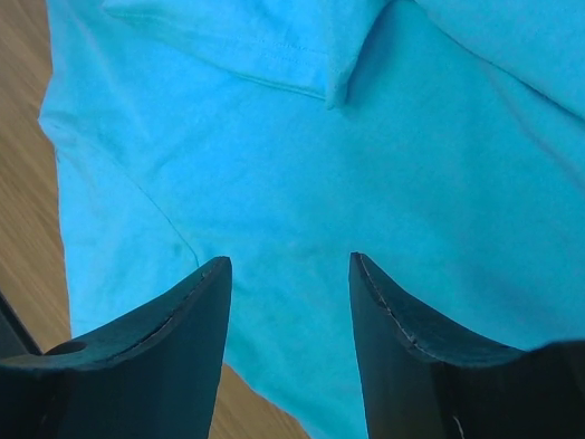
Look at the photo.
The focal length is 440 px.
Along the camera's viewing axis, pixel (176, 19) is 9.8 in out.
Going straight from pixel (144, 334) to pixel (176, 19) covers 8.6 in.
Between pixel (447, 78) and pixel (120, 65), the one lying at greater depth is pixel (120, 65).
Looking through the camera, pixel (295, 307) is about 10.0 in away.
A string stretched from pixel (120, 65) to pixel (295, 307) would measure 7.5 in.
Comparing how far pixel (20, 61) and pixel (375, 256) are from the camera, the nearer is pixel (375, 256).
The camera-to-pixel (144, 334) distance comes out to 3.3 in.
